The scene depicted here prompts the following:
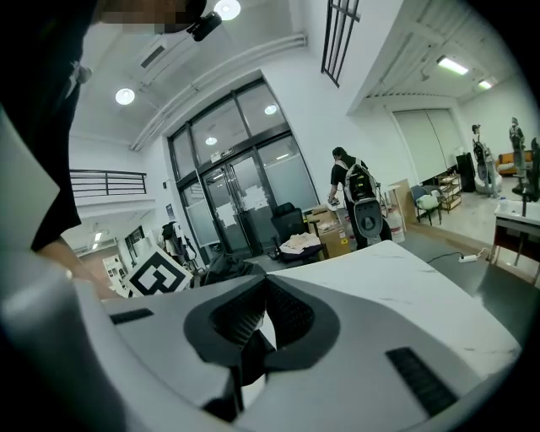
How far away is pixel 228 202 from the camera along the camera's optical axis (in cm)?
307.2

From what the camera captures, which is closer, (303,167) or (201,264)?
(303,167)

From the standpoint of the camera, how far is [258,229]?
3004 mm

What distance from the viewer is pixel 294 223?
79.47 inches

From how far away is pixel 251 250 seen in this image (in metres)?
3.06

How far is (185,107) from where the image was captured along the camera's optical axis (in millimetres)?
2620

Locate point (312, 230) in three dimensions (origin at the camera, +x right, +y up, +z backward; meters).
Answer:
(0.694, -0.267, -1.930)

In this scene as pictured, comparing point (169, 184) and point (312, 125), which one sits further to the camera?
point (169, 184)

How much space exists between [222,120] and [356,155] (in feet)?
10.94

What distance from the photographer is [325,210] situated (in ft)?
6.85

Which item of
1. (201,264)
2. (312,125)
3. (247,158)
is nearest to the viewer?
(312,125)

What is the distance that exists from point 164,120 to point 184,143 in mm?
1014

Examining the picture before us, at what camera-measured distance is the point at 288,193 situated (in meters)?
2.76

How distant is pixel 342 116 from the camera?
1984 millimetres

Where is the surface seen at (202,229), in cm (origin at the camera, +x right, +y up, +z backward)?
(-187.1, -43.8, -339.4)

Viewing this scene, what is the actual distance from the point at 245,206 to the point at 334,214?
6.338 ft

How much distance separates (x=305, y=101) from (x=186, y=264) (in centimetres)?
485.8

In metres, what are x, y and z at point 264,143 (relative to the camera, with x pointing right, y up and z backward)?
(-0.089, 1.604, -2.702)

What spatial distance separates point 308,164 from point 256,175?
1.16m

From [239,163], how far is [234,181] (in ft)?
1.50

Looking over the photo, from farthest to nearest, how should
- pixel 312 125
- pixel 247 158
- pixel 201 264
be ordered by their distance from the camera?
pixel 201 264
pixel 247 158
pixel 312 125

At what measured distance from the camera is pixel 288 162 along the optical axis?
266.0 cm

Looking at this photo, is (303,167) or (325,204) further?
(303,167)
